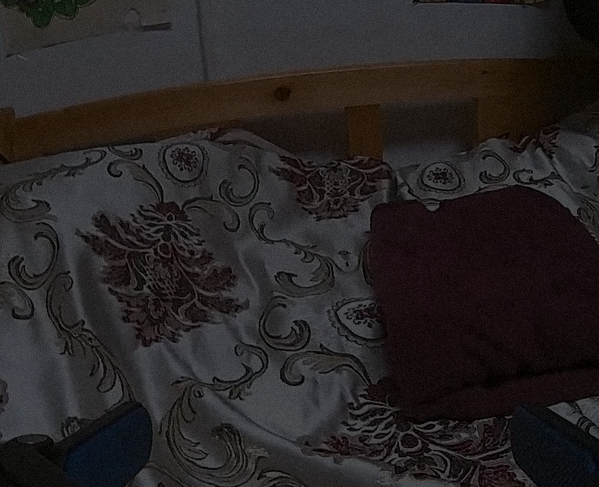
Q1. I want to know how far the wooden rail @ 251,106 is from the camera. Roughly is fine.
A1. I'd estimate 72 centimeters.

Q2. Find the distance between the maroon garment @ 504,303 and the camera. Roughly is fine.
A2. Approximately 38 centimeters.

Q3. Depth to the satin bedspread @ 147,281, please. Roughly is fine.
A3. Somewhere near 50 centimeters.

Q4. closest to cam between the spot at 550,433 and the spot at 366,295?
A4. That's the spot at 550,433.

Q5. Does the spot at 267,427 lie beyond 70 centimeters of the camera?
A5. No.

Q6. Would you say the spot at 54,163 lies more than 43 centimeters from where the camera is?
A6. Yes.

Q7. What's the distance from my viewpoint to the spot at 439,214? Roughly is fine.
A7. Roughly 58 centimeters.

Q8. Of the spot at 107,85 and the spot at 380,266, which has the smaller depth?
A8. The spot at 380,266 is nearer the lens.

